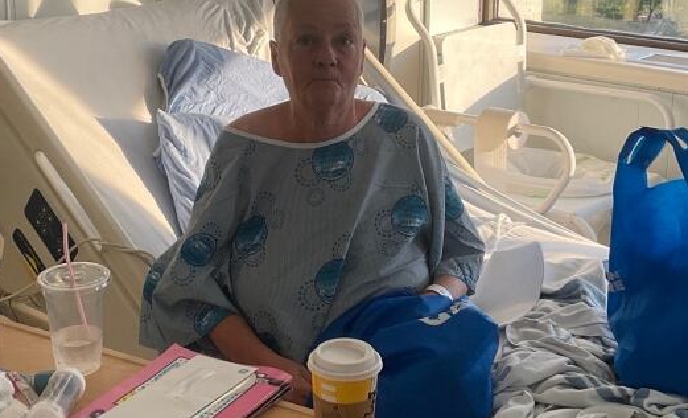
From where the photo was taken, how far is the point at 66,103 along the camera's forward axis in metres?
2.31

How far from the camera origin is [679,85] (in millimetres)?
3620

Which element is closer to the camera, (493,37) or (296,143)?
(296,143)

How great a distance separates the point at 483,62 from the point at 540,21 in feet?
1.98

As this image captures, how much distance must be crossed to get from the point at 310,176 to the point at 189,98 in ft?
2.45

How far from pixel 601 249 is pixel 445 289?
33.8 inches

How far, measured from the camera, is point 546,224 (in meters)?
2.79

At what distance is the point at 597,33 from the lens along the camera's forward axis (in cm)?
412

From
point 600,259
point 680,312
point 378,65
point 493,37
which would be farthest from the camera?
point 493,37

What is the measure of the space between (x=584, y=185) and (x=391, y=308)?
6.21 feet

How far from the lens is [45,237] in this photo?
6.72ft

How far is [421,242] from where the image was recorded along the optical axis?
1902mm

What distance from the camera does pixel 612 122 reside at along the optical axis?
388 cm

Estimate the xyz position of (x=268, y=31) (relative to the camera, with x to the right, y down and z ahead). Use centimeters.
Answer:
(-20, -47, 288)

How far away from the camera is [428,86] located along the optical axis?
367 cm

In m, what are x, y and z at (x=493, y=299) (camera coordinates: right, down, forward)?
(0.28, 0.17, 2.05)

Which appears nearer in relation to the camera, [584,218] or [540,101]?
[584,218]

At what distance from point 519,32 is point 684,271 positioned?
2.20 meters

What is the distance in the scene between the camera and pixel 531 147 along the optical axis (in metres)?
4.01

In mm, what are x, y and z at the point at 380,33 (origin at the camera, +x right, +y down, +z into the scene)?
(109, -517, 3262)

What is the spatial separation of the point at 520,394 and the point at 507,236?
3.05 ft

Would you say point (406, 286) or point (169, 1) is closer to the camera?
point (406, 286)

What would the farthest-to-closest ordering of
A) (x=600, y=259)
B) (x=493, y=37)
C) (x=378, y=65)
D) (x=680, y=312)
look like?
(x=493, y=37)
(x=378, y=65)
(x=600, y=259)
(x=680, y=312)
